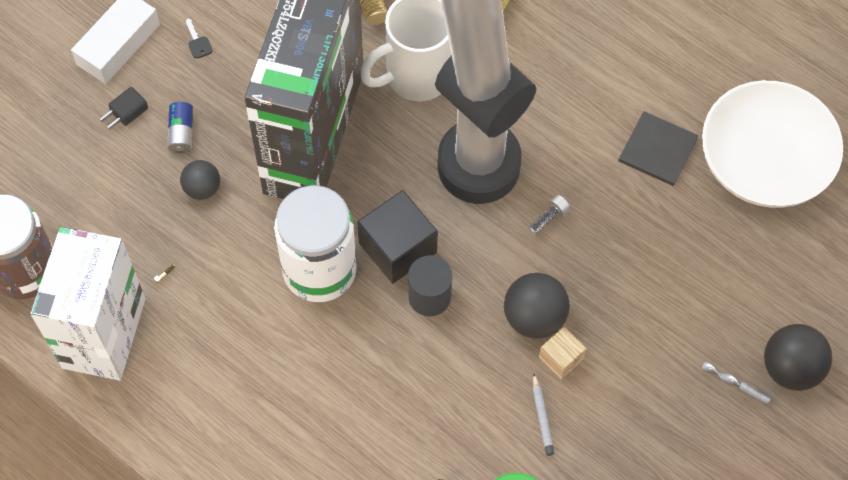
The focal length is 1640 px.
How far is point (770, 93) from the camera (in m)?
1.77
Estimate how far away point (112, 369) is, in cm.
163.0
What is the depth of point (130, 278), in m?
1.62
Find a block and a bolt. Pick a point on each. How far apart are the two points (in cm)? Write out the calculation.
Block: pixel (397, 236), depth ≈ 166.3 cm
Bolt: pixel (554, 210), depth ≈ 172.3 cm
Difference across the image ≈ 16.6 cm
Depth difference = 172.3 - 166.3 = 6.0 cm
Straight-line distance = √(difference across the image² + depth difference²) = √(16.6² + 6.0²) = 17.7 cm
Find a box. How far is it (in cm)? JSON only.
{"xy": [89, 303], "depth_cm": 152.9}
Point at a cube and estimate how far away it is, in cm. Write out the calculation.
Position in the image: (562, 352)
Opposite edges: (548, 366), (575, 339)
Apparent span = √((575 - 548)² + (366 - 339)²) = 38 px
Physical span ≈ 3.8 cm
Distance from the camera = focal length · physical span / apparent span = 1640 · 3.8 / 38 = 164.0 cm
